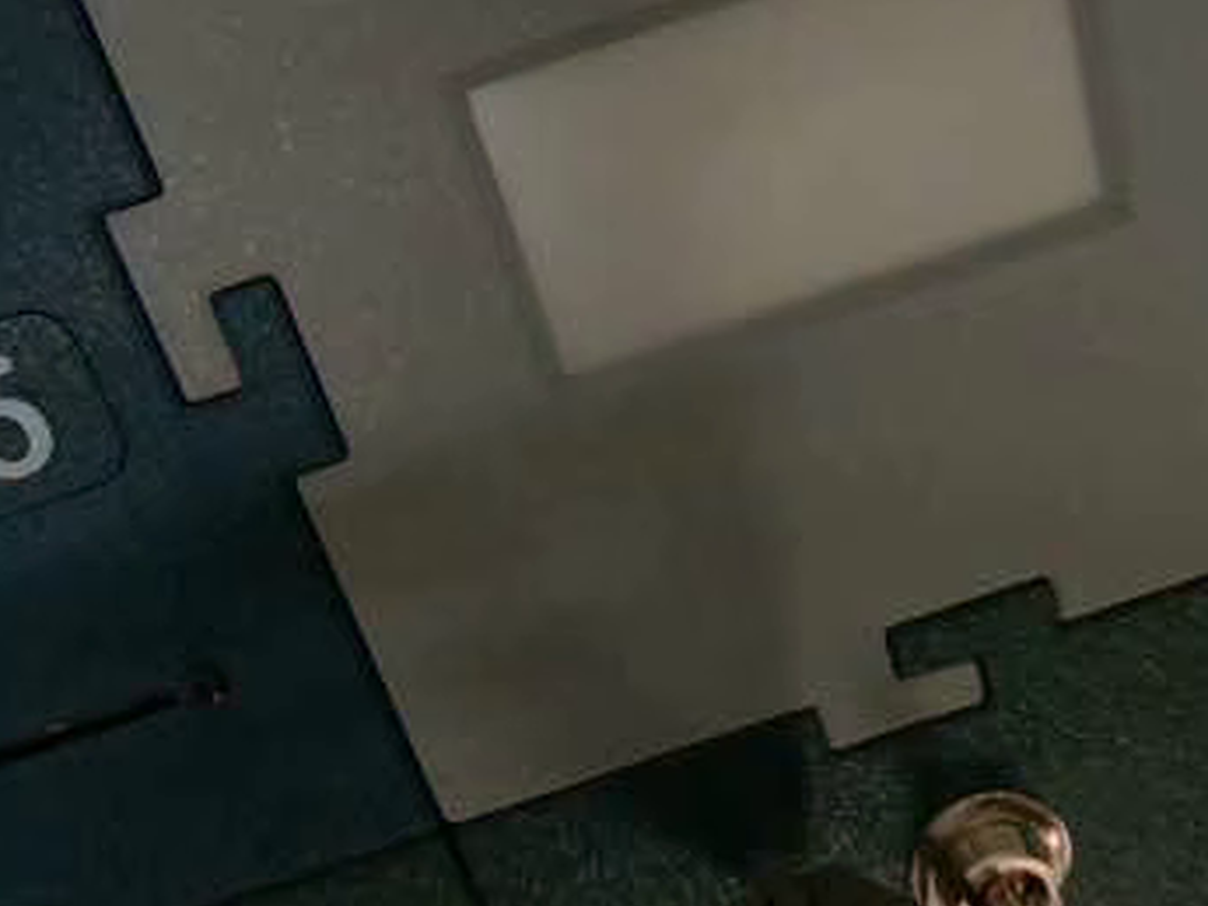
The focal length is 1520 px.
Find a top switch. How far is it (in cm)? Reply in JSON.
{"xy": [996, 869], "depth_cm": 15.0}
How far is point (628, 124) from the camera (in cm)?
12.2
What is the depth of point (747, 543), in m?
0.138
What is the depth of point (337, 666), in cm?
13.8
